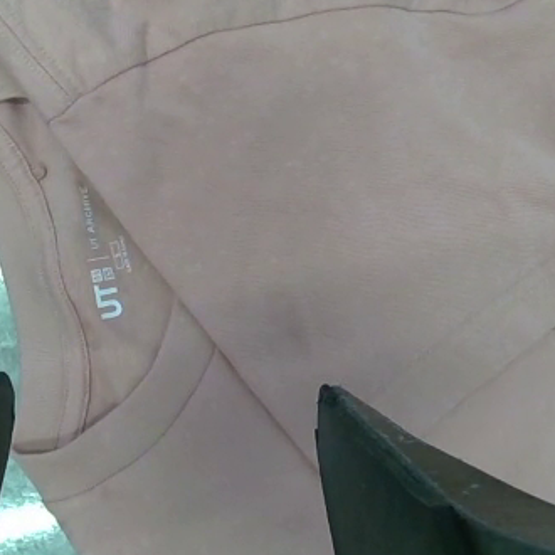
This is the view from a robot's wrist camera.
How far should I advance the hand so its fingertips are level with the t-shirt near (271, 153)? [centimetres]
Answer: 14.7 centimetres in the pointing direction.
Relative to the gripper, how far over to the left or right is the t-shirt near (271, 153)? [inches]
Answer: For the t-shirt near (271, 153): 1.5 inches to the right.
